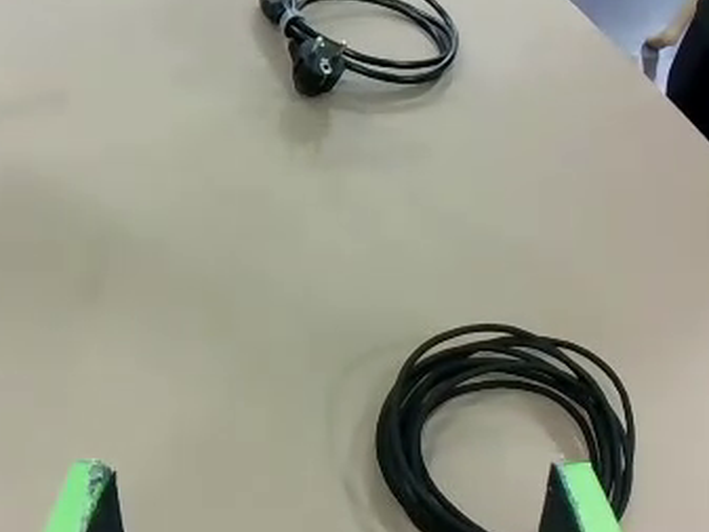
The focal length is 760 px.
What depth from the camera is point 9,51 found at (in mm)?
560

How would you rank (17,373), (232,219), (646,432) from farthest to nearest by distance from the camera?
(232,219) → (646,432) → (17,373)

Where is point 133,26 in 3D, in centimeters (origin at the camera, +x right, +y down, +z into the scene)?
(-18.4, -20.4, 60.1)

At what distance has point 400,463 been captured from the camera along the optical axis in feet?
1.18

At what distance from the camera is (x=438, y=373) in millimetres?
400

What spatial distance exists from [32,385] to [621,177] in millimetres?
438

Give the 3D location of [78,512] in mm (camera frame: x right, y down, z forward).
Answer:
(-44, 39, 111)

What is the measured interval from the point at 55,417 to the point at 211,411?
0.08 m

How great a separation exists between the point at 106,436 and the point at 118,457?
13 millimetres

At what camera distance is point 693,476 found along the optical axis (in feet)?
1.30

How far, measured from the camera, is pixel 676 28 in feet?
8.02

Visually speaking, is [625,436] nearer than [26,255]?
Yes

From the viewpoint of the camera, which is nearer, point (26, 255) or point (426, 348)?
point (426, 348)

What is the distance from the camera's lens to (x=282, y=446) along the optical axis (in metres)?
0.37

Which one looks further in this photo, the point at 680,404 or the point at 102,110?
the point at 102,110

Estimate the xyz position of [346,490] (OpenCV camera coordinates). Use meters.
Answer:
(-0.003, 0.111, 0.363)

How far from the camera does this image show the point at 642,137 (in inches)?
23.68

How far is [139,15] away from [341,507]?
0.46 m

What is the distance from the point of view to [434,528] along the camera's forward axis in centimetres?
34.4

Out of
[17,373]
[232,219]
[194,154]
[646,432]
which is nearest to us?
[17,373]

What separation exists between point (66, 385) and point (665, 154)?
0.49 meters

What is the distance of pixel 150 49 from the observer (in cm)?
58.0

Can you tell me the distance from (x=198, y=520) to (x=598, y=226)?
33.7 cm
